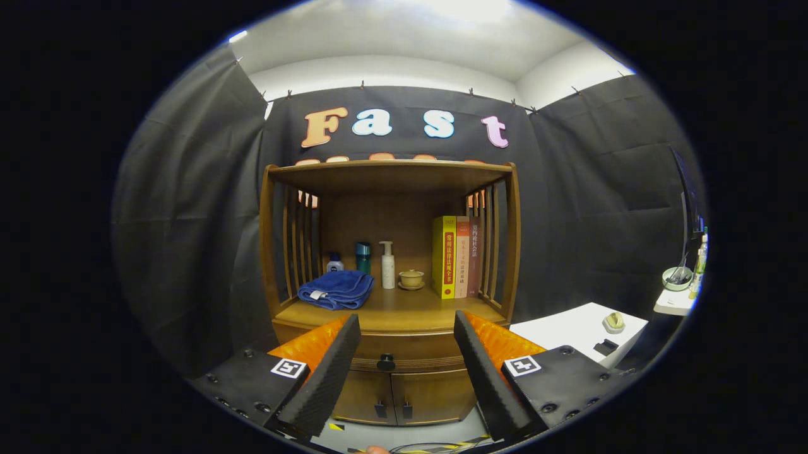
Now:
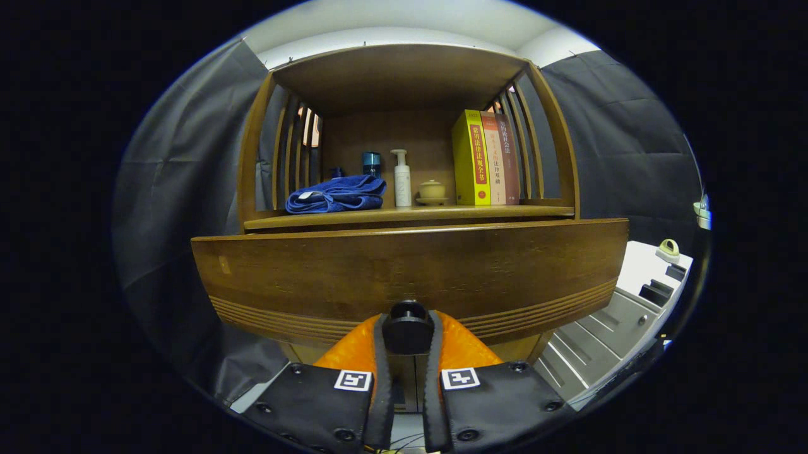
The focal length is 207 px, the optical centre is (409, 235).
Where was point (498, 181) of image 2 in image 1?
[462, 281]
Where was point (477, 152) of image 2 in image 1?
[448, 258]
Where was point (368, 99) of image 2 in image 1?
[360, 189]
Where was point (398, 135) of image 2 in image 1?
[385, 221]
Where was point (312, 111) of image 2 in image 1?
[309, 195]
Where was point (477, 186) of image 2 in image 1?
[444, 286]
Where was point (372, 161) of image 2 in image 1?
[364, 252]
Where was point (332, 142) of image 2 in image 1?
[329, 224]
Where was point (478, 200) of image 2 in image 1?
[444, 295]
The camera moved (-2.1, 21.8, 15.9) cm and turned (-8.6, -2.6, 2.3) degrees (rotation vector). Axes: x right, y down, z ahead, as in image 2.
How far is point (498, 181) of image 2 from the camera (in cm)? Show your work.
Match in image 1: (462, 281)
Lens distortion: too large to triangulate
Depth by eye ≈ 46.5 cm
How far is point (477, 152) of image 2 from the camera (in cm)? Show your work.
Match in image 1: (448, 258)
Lens distortion: too large to triangulate
Depth by eye ≈ 45.3 cm
